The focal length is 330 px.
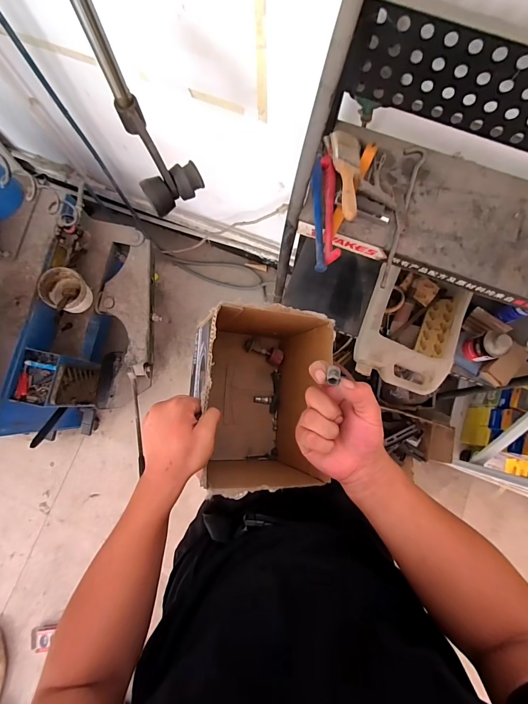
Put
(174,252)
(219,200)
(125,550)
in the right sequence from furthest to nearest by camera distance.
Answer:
1. (174,252)
2. (219,200)
3. (125,550)

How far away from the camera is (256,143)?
1055mm

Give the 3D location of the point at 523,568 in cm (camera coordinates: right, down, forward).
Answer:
(105.0, 87.5, 134.1)

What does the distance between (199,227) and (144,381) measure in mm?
653

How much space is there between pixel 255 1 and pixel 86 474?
1.473 meters

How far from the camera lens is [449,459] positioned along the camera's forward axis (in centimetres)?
111.7

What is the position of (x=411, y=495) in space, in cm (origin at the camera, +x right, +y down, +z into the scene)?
(15.9, 15.5, 35.8)

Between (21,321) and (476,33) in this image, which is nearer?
(476,33)

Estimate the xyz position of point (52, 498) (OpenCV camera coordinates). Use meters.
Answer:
(-0.815, 0.562, 1.274)

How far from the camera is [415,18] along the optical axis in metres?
0.413

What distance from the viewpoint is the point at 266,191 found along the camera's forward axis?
3.797 ft

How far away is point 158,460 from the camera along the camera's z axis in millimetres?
386

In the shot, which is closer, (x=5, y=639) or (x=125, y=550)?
(x=125, y=550)

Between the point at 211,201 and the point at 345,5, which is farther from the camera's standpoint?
the point at 211,201

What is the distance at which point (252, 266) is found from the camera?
1.434 meters

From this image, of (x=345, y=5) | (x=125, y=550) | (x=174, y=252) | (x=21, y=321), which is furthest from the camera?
(x=174, y=252)

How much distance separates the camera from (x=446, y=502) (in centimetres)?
130.7

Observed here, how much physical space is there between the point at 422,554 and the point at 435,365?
543 millimetres

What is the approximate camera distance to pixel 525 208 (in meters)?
0.578

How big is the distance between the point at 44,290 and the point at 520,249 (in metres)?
1.152

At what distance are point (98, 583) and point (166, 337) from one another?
112.4cm

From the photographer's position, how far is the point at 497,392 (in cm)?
113.4

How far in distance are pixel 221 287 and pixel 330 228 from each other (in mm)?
950
